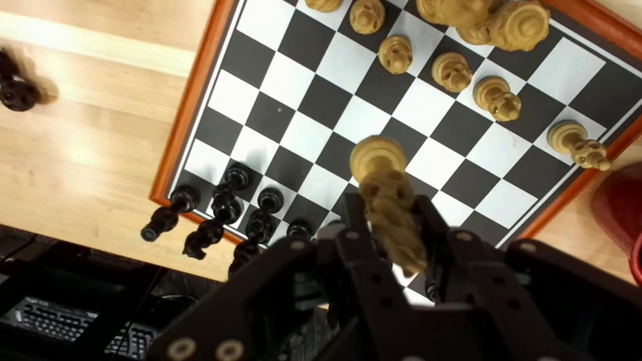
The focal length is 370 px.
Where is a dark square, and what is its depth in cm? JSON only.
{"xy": [326, 99], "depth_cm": 33.6}
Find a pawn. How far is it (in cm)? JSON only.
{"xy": [567, 137], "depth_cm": 30.1}
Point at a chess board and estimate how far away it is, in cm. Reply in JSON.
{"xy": [293, 93], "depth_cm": 34.0}
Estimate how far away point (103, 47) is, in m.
0.370
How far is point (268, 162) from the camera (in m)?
0.376
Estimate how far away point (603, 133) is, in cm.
30.8
